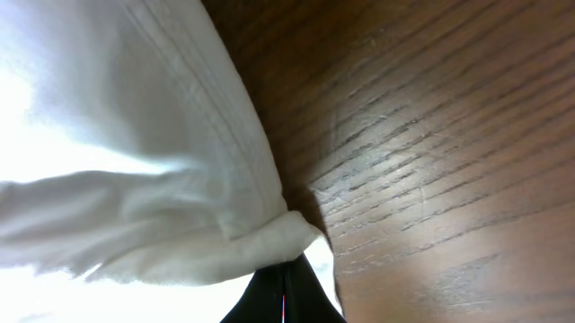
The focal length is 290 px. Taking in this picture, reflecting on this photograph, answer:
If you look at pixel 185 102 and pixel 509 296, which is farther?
pixel 509 296

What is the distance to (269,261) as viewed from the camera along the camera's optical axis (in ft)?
0.27

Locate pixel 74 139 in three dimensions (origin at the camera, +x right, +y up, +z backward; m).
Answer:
(-0.059, 0.006, -0.081)

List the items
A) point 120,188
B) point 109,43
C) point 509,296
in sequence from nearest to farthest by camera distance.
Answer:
point 109,43 < point 120,188 < point 509,296

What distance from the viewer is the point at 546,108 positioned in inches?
2.97

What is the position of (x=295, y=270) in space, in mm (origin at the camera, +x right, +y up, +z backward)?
(3, -28, -75)

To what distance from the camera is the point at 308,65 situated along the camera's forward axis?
0.07m

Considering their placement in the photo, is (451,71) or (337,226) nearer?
(451,71)

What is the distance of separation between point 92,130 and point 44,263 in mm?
67

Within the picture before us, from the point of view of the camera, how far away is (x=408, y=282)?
0.398 feet

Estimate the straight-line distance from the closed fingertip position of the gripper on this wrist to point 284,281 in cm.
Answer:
2.0

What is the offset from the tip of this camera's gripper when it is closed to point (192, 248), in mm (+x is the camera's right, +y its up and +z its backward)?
(-31, 5, -4)

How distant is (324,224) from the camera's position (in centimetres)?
10.3

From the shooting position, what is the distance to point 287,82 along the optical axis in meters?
0.07

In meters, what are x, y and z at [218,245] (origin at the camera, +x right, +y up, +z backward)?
(-0.022, -0.028, -0.096)

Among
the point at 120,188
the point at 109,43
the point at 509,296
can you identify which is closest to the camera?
the point at 109,43

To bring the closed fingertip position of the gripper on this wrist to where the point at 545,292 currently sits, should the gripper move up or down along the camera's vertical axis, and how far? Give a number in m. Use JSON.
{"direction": "down", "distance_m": 0.021}

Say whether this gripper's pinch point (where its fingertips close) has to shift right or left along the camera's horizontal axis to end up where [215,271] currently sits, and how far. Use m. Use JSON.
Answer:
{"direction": "left", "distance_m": 0.023}

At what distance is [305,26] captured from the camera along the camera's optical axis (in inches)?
2.63

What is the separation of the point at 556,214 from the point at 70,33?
0.492 feet

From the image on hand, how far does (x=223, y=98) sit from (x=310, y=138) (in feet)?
0.09

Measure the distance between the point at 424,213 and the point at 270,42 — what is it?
0.244 feet

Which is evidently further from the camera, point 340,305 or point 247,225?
point 340,305

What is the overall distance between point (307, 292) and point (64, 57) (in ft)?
0.26

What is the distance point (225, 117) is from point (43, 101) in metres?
0.05

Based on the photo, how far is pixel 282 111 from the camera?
0.08 metres

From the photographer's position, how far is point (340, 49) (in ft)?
0.23
